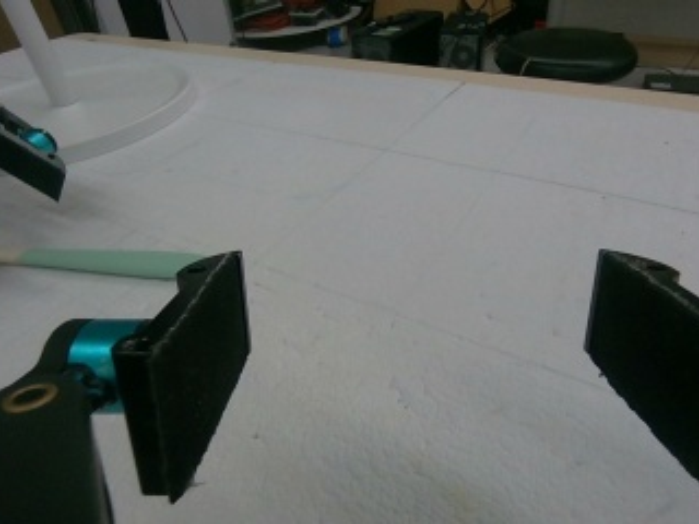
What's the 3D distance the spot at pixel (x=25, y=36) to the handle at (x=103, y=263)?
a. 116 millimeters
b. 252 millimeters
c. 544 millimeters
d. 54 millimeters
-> b
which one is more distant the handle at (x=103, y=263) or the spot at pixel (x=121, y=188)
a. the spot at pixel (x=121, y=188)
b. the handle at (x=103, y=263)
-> a
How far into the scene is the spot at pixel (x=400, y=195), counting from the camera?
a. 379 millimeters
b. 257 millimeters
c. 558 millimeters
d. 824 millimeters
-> b
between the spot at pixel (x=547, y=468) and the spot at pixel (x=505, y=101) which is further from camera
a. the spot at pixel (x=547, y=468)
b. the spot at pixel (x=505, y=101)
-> b
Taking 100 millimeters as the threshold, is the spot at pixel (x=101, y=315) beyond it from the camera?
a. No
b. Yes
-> b
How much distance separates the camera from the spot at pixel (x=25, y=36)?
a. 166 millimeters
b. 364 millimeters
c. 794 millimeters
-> b
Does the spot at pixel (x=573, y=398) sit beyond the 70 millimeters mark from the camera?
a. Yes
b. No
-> a
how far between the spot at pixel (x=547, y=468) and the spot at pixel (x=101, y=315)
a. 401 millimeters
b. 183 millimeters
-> b
